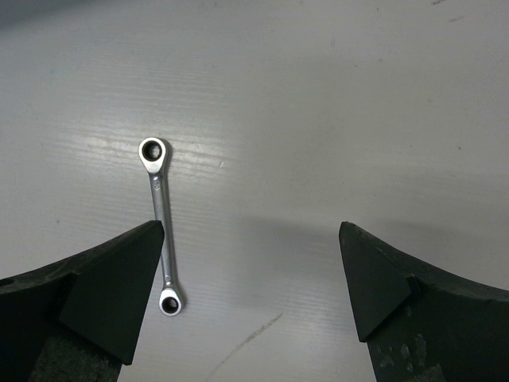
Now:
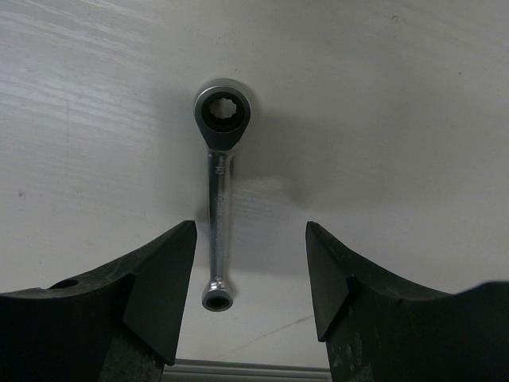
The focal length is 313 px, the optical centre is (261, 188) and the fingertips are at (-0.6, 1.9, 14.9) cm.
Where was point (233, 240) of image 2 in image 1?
[177, 245]
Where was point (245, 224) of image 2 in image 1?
[181, 229]
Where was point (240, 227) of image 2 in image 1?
[182, 233]
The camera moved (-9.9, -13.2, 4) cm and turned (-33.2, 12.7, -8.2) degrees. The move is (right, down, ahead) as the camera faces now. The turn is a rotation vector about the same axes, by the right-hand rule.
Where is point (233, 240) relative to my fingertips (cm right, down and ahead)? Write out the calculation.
Same point in image 1: (177, 245)
Lens distortion: small
Without the rotation = (177, 245) rotated by (33.2, -12.7, 8.2) degrees = (90, 30)
Disparity in y = 30 - 240 = -210 px
Pixels from centre = 30 - 188 = -158 px
Depth = (focal length * move down - pixels from centre * move ahead) / disparity = (313 * (-13.2) - (-158) * 4) / (-210) = (-4131.6 - (-632)) / (-210) = -3499.6 / (-210) = 16.7 cm
Right of the camera = (x - centre x) * depth / focal length = (233 - 261) * 16.7 / 313 = -1.5 cm
Down from the camera = (y - centre y) * depth / focal length = (240 - 188) * 16.7 / 313 = 2.8 cm
From the fingertips = (right, down, depth) - fingertips = (-1.5, 2.8, 16.7) - (-0.6, 1.9, 14.9) = (-0.9, 0.9, 1.8) cm
Would closing now pinch that exact spot? no
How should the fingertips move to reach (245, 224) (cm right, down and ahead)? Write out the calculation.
Same point in image 1: (181, 229)
Lens distortion: small
Without the rotation = (181, 229) rotated by (33.2, -12.7, 8.2) degrees = (93, 10)
Disparity in y = 10 - 224 = -214 px
Pixels from centre = 10 - 188 = -178 px
Depth = (focal length * move down - pixels from centre * move ahead) / disparity = (313 * (-13.2) - (-178) * 4) / (-214) = (-4131.6 - (-712)) / (-214) = -3419.6 / (-214) = 16.0 cm
Right of the camera = (x - centre x) * depth / focal length = (245 - 261) * 16.0 / 313 = -0.8 cm
Down from the camera = (y - centre y) * depth / focal length = (224 - 188) * 16.0 / 313 = 1.8 cm
From the fingertips = (right, down, depth) - fingertips = (-0.8, 1.8, 16.0) - (-0.6, 1.9, 14.9) = (-0.2, -0.1, 1.1) cm
Would closing now pinch that exact spot? maybe
